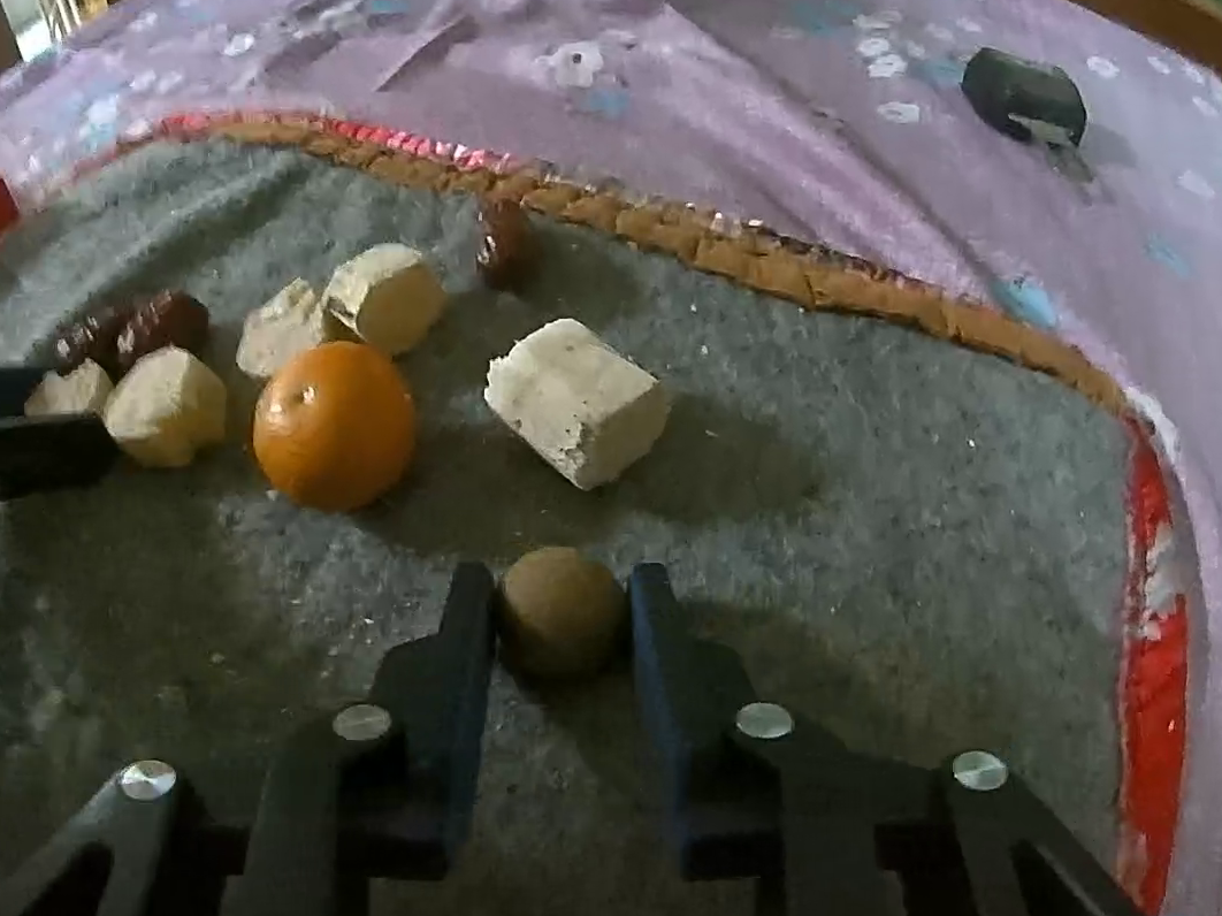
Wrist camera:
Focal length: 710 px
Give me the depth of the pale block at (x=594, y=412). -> about 0.128 m
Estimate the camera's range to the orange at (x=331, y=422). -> about 0.128 m
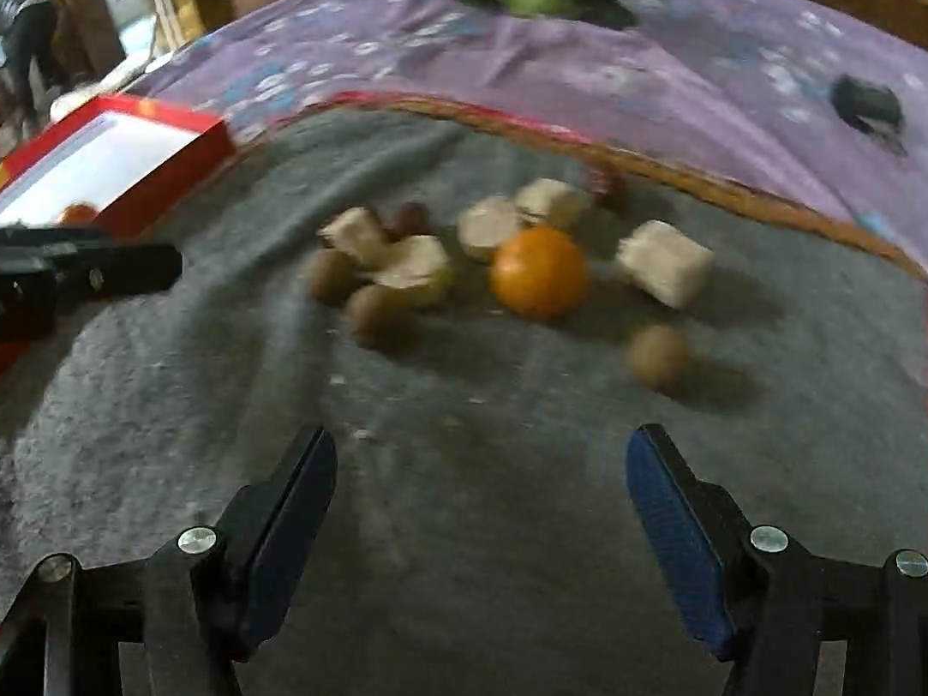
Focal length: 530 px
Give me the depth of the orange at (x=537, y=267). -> about 0.185 m
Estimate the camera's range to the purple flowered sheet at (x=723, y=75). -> about 0.339 m
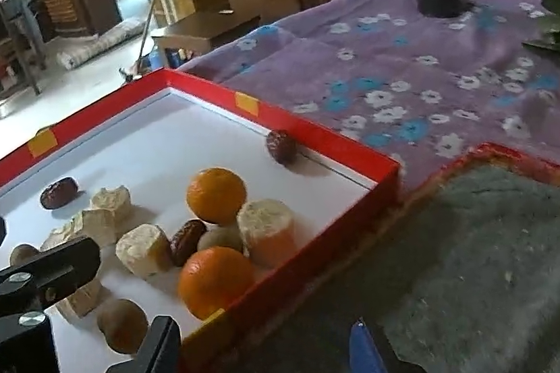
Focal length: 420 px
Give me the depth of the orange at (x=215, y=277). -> about 0.174 m
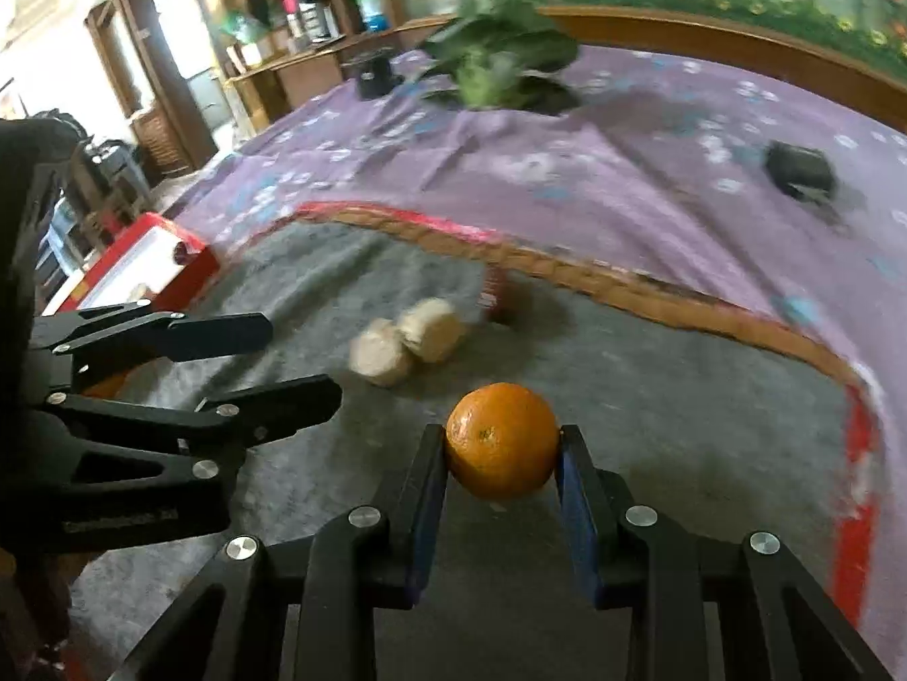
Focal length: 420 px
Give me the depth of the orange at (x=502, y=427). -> about 0.106 m
